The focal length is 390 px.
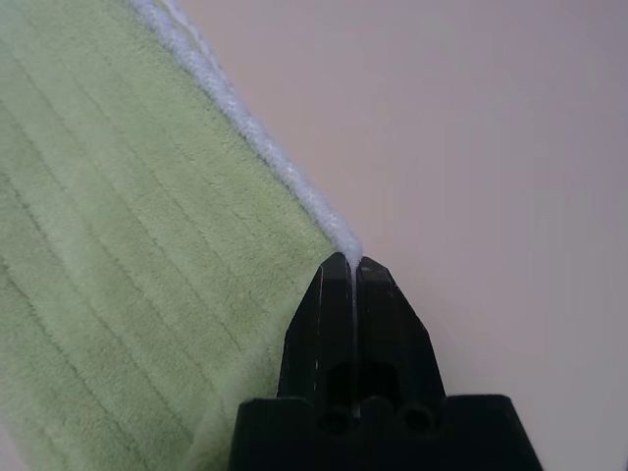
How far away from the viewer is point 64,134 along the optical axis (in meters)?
0.135

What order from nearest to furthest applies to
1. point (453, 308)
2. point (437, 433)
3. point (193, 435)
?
1. point (437, 433)
2. point (193, 435)
3. point (453, 308)

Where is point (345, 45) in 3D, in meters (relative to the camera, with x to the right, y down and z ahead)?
(0.018, -0.097, 0.198)

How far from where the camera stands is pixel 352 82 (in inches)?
7.55

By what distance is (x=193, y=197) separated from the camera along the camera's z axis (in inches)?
5.40

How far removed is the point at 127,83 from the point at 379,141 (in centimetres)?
11.1

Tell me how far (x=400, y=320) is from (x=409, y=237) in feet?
0.284

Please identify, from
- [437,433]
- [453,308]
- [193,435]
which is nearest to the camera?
[437,433]

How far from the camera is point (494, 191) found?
0.645 feet

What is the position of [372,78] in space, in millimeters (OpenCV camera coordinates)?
(31, -79, 195)

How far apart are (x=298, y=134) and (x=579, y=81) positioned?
0.595ft

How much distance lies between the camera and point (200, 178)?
13.9 centimetres

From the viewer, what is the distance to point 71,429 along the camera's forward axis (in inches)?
4.51

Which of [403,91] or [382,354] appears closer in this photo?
[382,354]

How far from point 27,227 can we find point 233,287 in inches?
2.79

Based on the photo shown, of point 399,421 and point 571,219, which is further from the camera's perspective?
point 571,219

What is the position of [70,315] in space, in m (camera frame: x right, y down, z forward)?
(-0.077, 0.026, 0.123)

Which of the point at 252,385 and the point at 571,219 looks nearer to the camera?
the point at 252,385

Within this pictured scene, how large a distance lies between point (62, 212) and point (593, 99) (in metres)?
0.280

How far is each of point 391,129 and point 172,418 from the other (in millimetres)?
154

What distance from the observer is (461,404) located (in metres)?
0.066

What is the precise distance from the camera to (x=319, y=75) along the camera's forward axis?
18.9cm

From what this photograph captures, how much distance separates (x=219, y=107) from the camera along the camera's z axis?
14.7 cm
